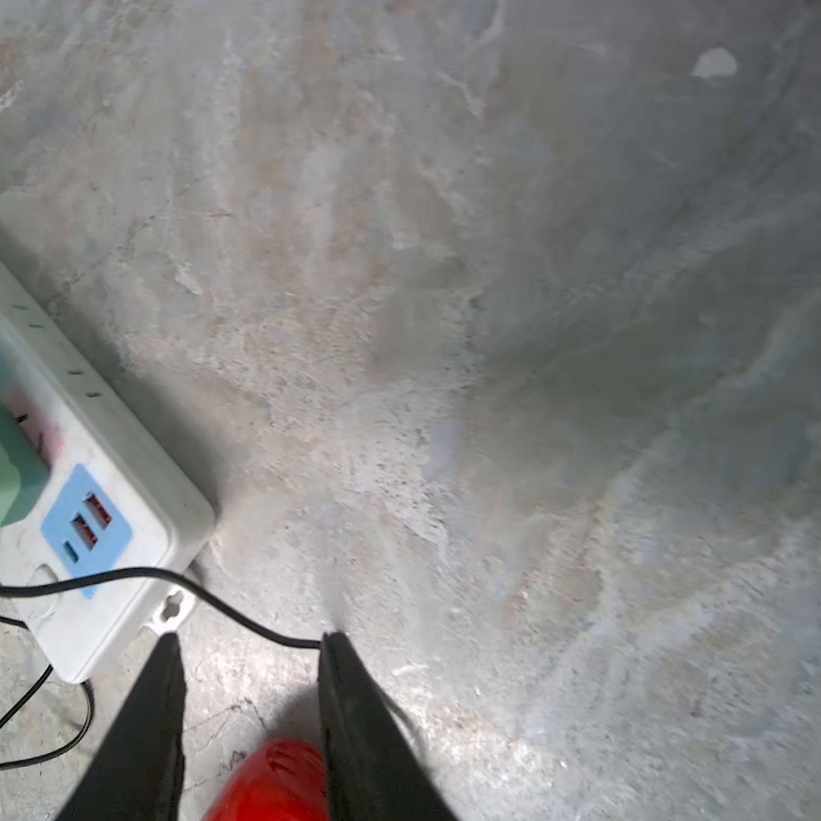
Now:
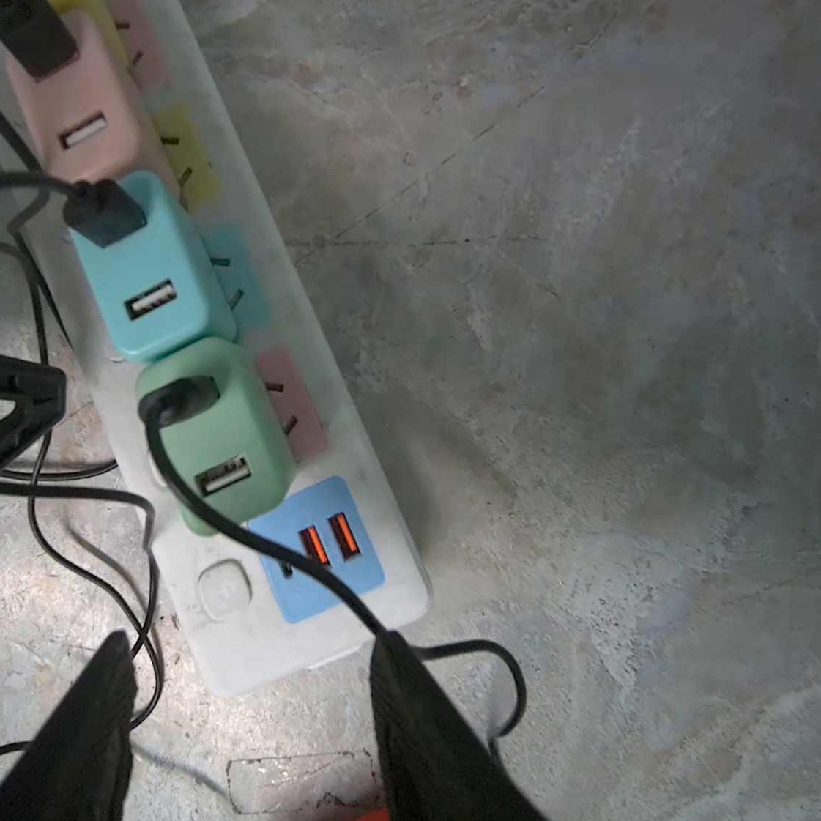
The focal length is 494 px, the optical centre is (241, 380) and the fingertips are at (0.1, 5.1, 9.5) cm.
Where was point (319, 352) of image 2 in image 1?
[34, 376]
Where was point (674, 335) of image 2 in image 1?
[333, 182]
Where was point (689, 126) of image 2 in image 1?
[267, 4]
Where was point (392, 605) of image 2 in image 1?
[145, 552]
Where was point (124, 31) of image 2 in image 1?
out of view
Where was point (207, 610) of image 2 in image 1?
[38, 612]
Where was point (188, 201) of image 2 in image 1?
out of view
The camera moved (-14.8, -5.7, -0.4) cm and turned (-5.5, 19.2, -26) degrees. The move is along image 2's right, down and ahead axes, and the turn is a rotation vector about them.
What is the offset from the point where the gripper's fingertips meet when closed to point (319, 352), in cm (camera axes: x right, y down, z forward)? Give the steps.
Match in image 1: (34, 376)
Lens distortion: small
Corrected for the turn = (34, 376) rotated by (5.5, -19.2, 26) degrees = (-159, 166)
Parallax in x = -159 - 319 = -478 px
Pixels from centre = -159 - 241 = -400 px
Depth = (focal length * move right - pixels from centre * move ahead) / parallax = (494 * (-14.8) - (-400) * (-0.4)) / (-478) = (-7311.2 - 160) / (-478) = -7471.2 / (-478) = 15.6 cm
Right of the camera = (x - centre x) * depth / focal length = (319 - 241) * 15.6 / 494 = 2.5 cm
Down from the camera = (y - centre y) * depth / focal length = (352 - 380) * 15.6 / 494 = -0.9 cm
Offset = (right, down, depth) - fingertips = (2.5, -0.9, 15.6) - (0.1, 5.1, 9.5) = (2.4, -6.0, 6.1) cm
Would closing now pinch that exact spot? no
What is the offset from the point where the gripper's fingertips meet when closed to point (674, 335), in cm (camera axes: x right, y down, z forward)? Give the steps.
Match in image 1: (333, 182)
Lens distortion: small
Corrected for the turn = (333, 182) rotated by (5.5, -19.2, 26) degrees = (261, 159)
Parallax in x = 261 - 674 = -413 px
Pixels from centre = 261 - 241 = 20 px
Depth = (focal length * move right - pixels from centre * move ahead) / parallax = (494 * (-14.8) - 20 * (-0.4)) / (-413) = (-7311.2 - (-8)) / (-413) = -7303.2 / (-413) = 17.7 cm
Right of the camera = (x - centre x) * depth / focal length = (674 - 241) * 17.7 / 494 = 15.5 cm
Down from the camera = (y - centre y) * depth / focal length = (335 - 380) * 17.7 / 494 = -1.6 cm
Offset = (right, down, depth) - fingertips = (15.5, -1.6, 17.7) - (0.1, 5.1, 9.5) = (15.4, -6.7, 8.2) cm
Would closing now pinch that exact spot? no
